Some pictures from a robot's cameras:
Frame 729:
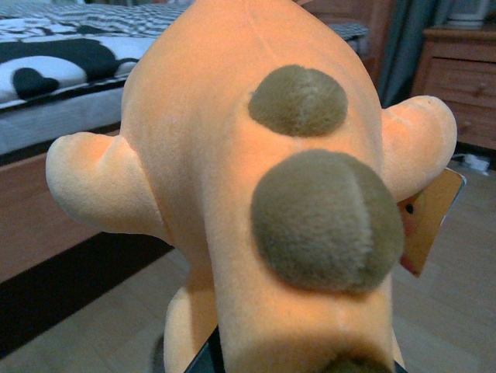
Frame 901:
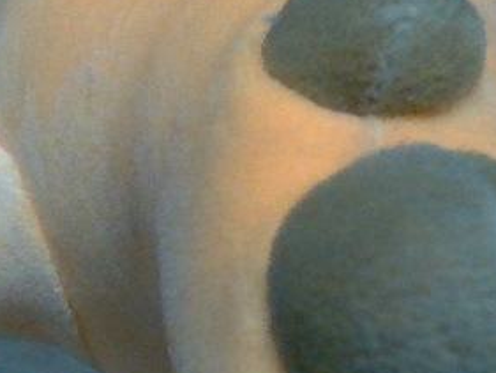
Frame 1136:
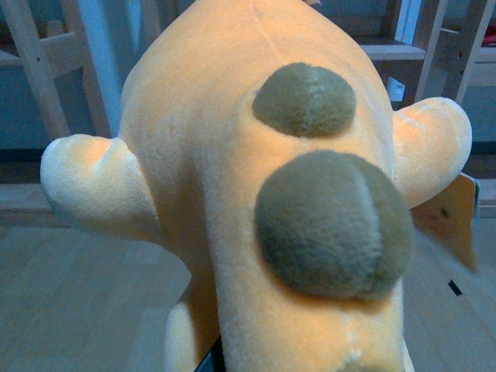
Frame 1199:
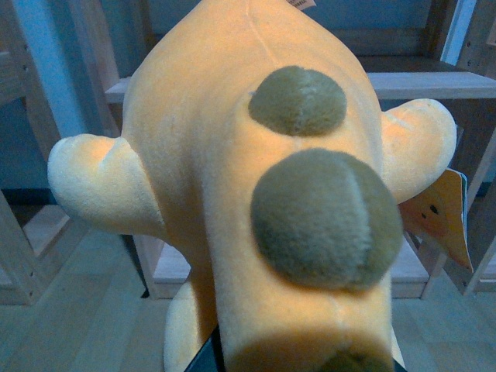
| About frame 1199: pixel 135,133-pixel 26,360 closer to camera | pixel 135,133 |
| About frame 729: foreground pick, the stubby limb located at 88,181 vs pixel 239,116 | pixel 239,116 |
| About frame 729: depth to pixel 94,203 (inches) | 4 |
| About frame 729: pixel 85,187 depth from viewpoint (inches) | 4 |
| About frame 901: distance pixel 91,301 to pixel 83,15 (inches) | 2 |
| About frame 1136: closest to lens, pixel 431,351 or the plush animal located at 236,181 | plush animal located at 236,181 |
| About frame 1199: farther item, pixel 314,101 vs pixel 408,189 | pixel 408,189 |
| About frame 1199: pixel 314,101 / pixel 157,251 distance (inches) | 30 |
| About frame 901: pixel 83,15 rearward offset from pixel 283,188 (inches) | 2 |
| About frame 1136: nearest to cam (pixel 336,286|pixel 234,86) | pixel 336,286 |
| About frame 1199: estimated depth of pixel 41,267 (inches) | 31 |
